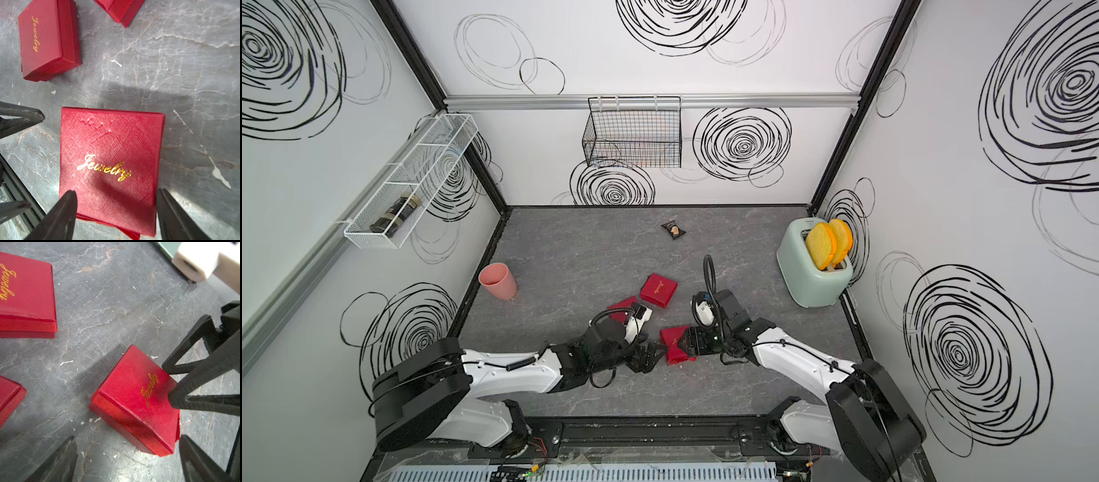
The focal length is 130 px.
> What's the approach distance from the fingertips to the box seen at x=134, y=400? Measure in centimeters. No need to be exact. Don't use digits.
four centimetres
